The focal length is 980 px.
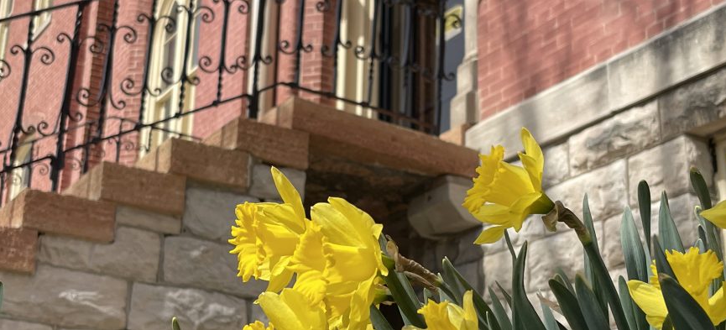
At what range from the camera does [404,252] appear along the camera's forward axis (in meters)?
5.74

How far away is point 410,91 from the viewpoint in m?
6.37

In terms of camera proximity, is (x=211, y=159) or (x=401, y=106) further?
(x=401, y=106)

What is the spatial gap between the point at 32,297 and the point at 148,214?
0.61 metres

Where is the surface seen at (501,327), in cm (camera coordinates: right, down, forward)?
(16, 19, 116)

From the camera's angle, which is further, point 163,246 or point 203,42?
point 203,42

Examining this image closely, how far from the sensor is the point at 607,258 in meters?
4.18

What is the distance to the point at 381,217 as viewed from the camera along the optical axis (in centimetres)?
575

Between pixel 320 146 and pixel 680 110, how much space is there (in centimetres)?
171

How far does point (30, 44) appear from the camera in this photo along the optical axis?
5.07 metres

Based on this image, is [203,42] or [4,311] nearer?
[4,311]

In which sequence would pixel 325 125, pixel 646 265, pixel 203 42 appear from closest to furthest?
pixel 646 265
pixel 325 125
pixel 203 42

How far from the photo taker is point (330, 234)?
99 centimetres

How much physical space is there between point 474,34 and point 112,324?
263cm

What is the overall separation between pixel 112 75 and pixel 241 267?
1084 cm

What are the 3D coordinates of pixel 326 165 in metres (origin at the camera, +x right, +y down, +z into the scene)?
(-0.19, 0.00, 5.04)

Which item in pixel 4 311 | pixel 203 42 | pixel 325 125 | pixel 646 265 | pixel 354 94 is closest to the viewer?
pixel 646 265

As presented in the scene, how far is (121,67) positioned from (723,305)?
10.8m

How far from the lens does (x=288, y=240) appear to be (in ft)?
3.43

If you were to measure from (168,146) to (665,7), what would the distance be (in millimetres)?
2270

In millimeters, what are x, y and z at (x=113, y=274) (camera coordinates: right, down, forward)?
(-1054, 461, 4157)

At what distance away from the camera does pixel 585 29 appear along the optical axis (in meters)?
4.66

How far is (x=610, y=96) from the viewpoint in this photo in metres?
4.36
